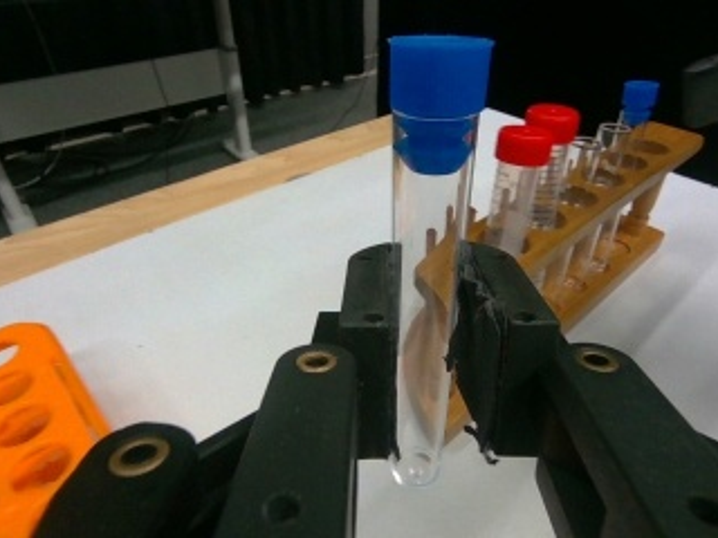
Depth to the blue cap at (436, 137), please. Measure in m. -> approximately 0.065m
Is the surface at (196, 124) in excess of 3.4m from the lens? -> no
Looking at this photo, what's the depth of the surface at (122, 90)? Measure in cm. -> approximately 156.5cm
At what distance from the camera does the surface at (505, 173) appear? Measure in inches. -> approximately 7.3in
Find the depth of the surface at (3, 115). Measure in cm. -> approximately 139.1cm
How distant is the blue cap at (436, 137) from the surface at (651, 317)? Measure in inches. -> approximately 11.2in
